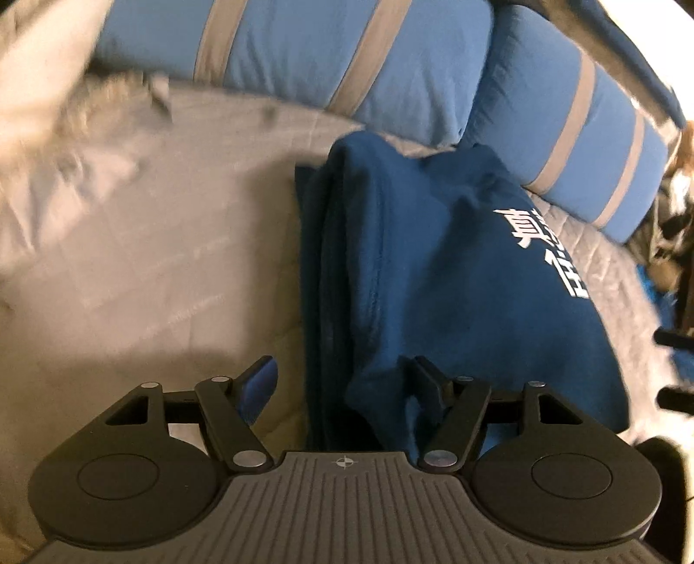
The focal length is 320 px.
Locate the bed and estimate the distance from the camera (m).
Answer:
(152,260), 0.187 m

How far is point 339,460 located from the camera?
0.201 feet

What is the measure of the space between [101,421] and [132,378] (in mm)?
94

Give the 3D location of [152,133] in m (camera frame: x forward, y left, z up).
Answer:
(0.256, 0.196, 0.157)

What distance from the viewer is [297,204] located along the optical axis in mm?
267

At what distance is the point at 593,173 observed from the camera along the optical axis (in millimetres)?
431

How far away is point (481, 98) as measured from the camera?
393 millimetres

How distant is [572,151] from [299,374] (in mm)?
553

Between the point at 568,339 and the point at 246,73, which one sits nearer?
the point at 568,339

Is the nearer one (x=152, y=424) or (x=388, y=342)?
(x=152, y=424)

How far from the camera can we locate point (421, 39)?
32.1 centimetres

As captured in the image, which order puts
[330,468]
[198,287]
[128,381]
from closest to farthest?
[330,468] → [128,381] → [198,287]

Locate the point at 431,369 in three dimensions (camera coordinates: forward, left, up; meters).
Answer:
(0.115, -0.032, -0.030)

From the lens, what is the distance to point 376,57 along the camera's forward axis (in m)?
0.33

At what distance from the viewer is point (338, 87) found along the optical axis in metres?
0.36

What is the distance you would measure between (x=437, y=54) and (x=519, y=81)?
0.14 metres

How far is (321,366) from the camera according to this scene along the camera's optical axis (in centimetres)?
15.1

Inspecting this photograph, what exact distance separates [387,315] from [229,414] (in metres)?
0.10
